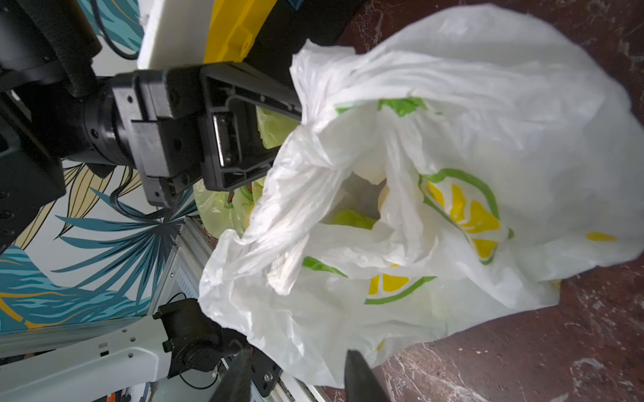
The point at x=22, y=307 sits 47.0cm from the camera.
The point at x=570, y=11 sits 28.7cm from the camera.
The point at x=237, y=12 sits 33.3cm from the camera.
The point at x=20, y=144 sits 14.0cm from the camera.
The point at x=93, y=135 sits 15.8cm from the camera.
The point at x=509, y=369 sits 26.6cm from the camera.
